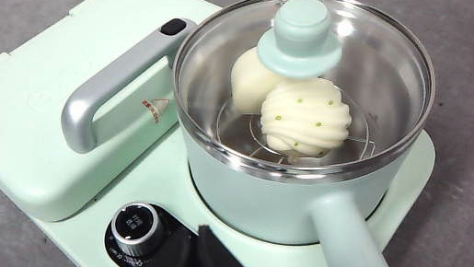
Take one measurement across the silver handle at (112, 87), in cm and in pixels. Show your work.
Physical span: about 12.7 cm
Edge pixels: (66, 140), (172, 19)
Apparent span = sqrt((172 - 66)^2 + (140 - 19)^2) = 161 px
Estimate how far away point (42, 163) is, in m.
0.307
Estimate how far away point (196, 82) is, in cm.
28.6
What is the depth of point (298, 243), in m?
0.284
